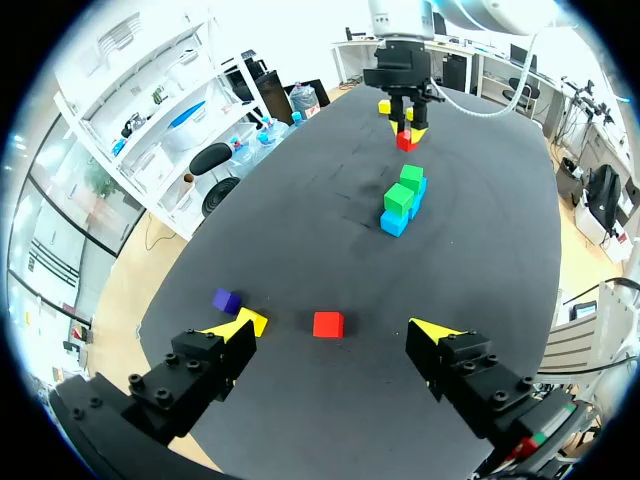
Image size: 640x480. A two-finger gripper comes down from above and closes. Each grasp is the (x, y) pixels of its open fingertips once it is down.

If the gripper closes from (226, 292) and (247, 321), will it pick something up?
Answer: No

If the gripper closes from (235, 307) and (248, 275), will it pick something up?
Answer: No

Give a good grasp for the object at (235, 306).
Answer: [[223, 316], [232, 287]]

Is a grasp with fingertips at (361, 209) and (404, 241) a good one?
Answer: No

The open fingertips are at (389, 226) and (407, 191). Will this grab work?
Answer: No

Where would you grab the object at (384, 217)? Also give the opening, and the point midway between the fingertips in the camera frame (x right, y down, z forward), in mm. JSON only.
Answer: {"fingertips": [[380, 203], [413, 220]], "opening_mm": 54, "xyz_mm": [94, -47, 284]}

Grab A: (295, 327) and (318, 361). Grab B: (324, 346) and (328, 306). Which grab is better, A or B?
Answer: B

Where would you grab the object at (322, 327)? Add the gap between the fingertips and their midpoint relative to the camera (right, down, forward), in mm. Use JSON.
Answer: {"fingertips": [[311, 326], [351, 326]], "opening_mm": 52, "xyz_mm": [1, 103, 250]}

